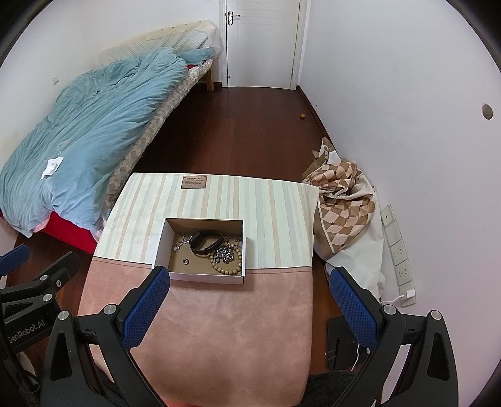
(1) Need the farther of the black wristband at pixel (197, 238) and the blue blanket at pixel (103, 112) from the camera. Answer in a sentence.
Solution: Measured from the camera, the farther of the black wristband at pixel (197, 238) and the blue blanket at pixel (103, 112) is the blue blanket.
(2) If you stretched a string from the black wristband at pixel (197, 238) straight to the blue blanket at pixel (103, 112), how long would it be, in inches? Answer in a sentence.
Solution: Going straight from the black wristband at pixel (197, 238) to the blue blanket at pixel (103, 112) covers 31.3 inches.
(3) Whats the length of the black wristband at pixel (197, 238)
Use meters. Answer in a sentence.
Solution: Taking its longest dimension, the black wristband at pixel (197, 238) measures about 0.079 meters.
